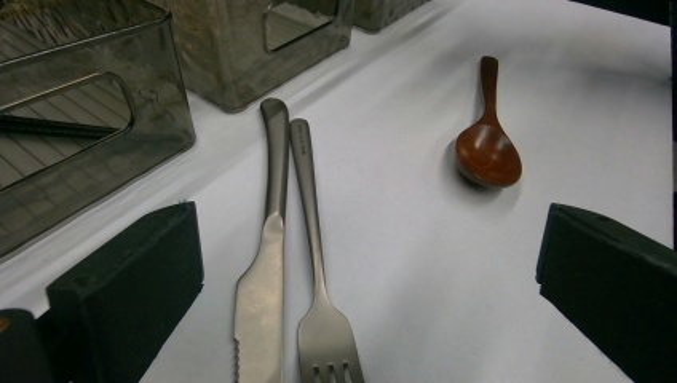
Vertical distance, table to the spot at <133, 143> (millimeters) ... 23
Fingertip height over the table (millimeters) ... 63
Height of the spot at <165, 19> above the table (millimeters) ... 76
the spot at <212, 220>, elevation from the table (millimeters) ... 0
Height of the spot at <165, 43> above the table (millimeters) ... 65
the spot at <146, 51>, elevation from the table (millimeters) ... 65
